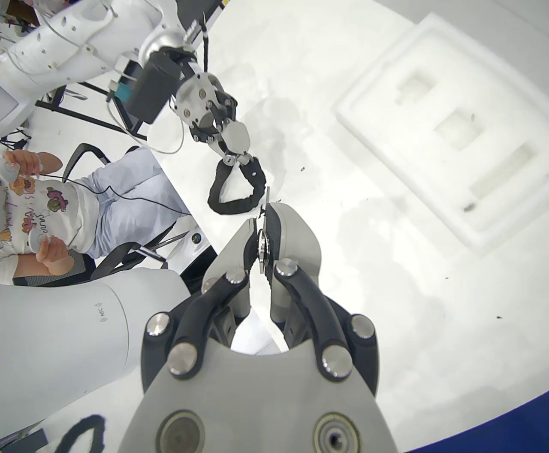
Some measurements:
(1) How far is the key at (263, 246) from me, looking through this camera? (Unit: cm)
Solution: ~11.9 centimetres
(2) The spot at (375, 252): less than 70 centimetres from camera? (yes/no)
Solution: Yes
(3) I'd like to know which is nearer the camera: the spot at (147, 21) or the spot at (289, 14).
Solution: The spot at (147, 21)
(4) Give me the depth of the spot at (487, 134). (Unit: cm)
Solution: ~25.9 centimetres
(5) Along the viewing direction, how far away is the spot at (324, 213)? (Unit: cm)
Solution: ~39.4 centimetres
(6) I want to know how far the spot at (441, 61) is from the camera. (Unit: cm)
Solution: ~27.6 centimetres
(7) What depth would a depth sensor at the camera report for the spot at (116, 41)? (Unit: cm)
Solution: ~25.9 centimetres
